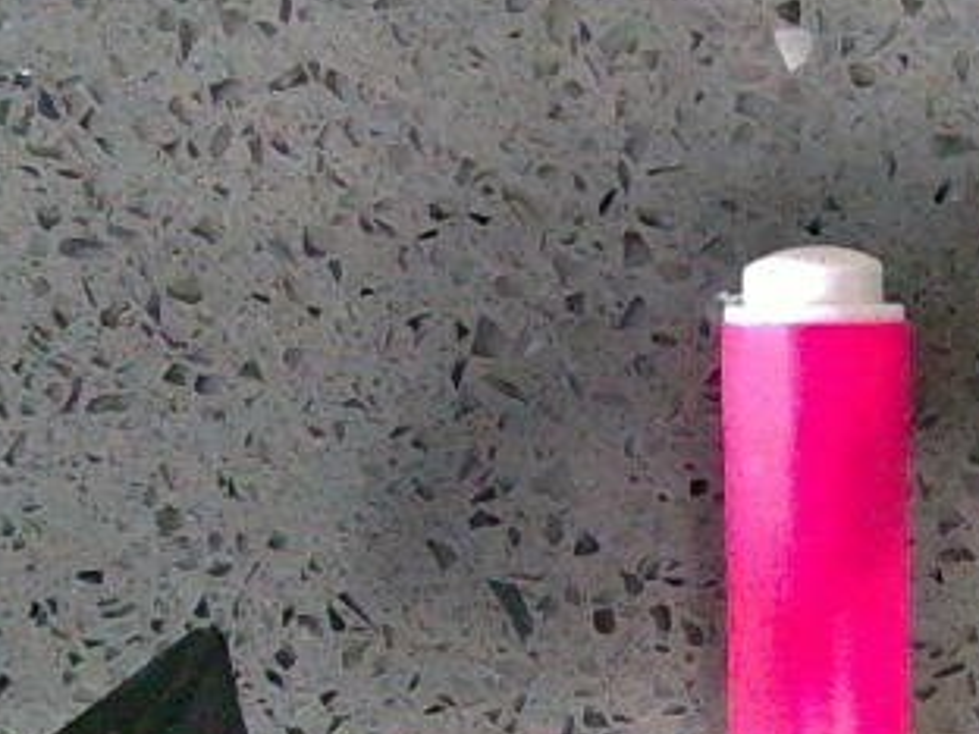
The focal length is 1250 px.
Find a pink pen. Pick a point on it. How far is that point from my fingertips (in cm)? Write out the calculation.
Where the fingertips would meet: pixel (724, 672), depth ≈ 10.0 cm
Pink pen: pixel (817, 352), depth ≈ 9.8 cm
Forward = object depth − fingertip depth = 9.8 − 10.0 = -0.2 cm
Right of the fingertips ≈ 0.7 cm
Down from the fingertips ≈ -2.6 cm
Total distance = √(forward² + right² + down²) = √((-0.2)² + 0.7² + (-2.6)²) = 2.7 cm
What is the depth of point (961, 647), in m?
0.111
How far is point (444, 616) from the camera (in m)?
0.115
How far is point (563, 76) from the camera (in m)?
0.110
